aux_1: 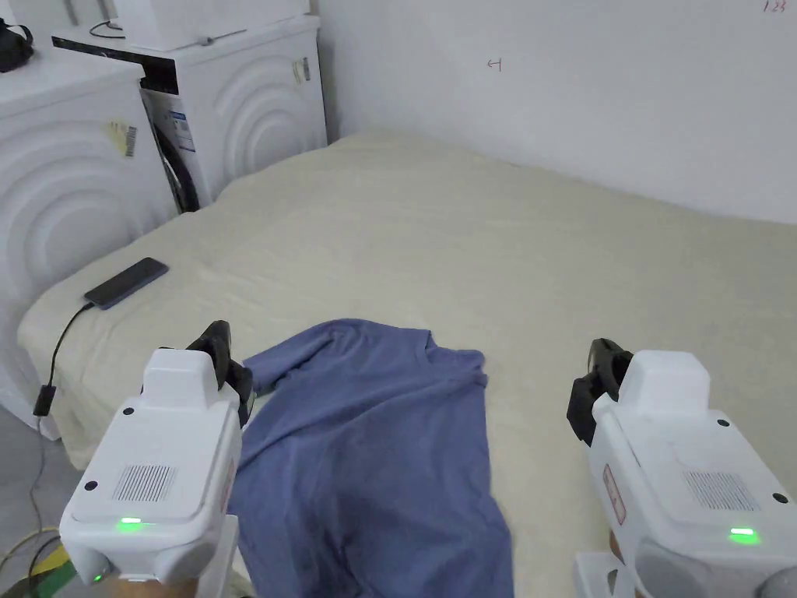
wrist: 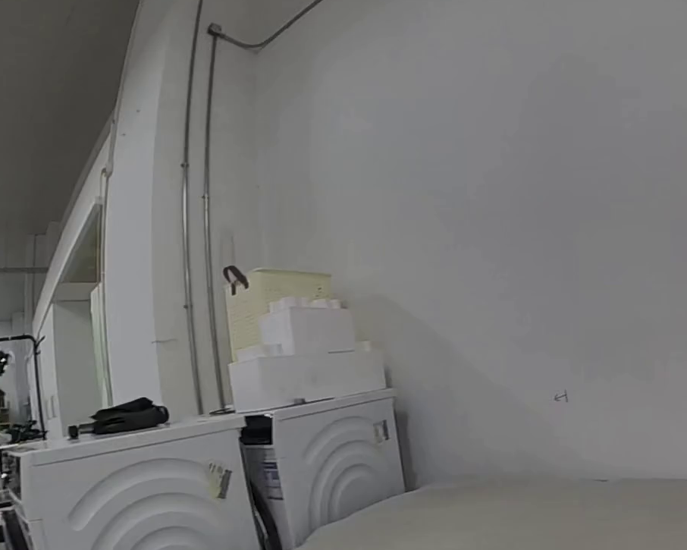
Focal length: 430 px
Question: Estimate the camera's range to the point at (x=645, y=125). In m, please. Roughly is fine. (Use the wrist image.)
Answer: 1.1 m

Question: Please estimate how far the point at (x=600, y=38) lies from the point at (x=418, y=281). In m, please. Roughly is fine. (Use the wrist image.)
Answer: 1.2 m

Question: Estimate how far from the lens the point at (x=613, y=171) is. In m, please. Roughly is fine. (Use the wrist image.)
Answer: 1.2 m

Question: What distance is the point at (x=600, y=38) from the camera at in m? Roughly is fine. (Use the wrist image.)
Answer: 1.2 m

